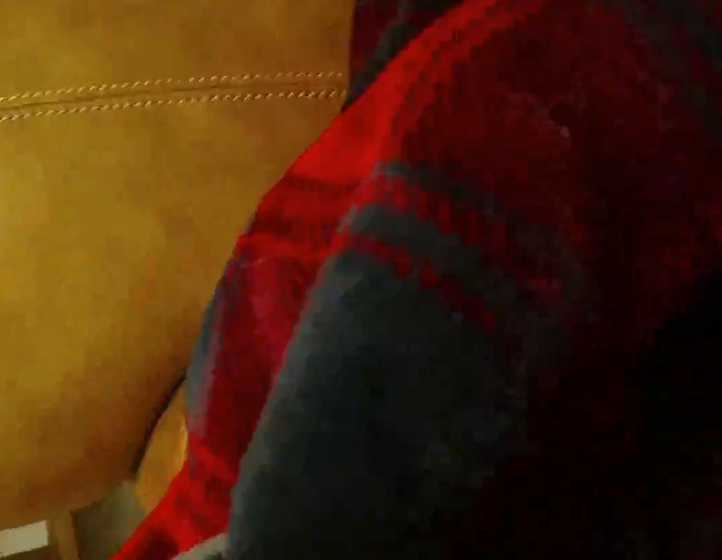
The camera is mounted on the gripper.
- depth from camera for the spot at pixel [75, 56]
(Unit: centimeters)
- Approx. 34 centimeters
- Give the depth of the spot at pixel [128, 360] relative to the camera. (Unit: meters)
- Approx. 0.40 meters
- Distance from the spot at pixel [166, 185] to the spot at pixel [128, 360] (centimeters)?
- Approx. 11 centimeters
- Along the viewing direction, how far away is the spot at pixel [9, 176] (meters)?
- Approx. 0.35 meters
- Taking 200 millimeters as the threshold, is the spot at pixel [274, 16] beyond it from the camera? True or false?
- True
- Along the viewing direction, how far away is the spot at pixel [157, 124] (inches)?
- Approx. 14 inches
